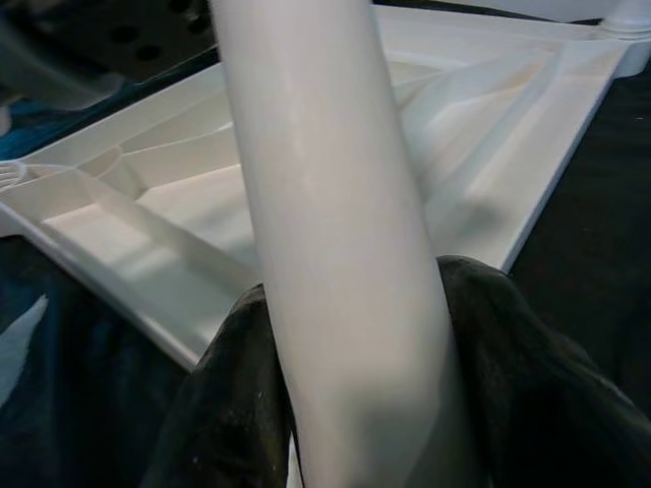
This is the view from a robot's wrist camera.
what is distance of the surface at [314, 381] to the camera Its depth is about 6.5 cm.
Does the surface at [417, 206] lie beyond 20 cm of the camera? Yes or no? No
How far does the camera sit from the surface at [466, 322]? It's roughly 6.9 cm from the lens.
